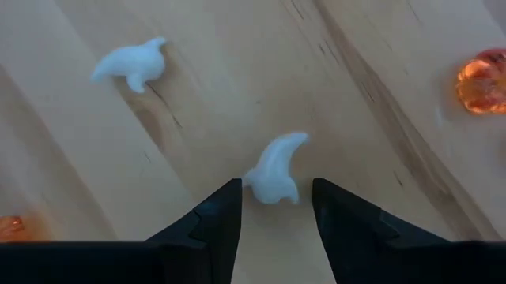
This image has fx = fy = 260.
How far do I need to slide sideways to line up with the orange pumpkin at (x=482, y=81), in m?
0.071m to the right

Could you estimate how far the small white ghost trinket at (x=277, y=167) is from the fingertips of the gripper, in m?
0.013m

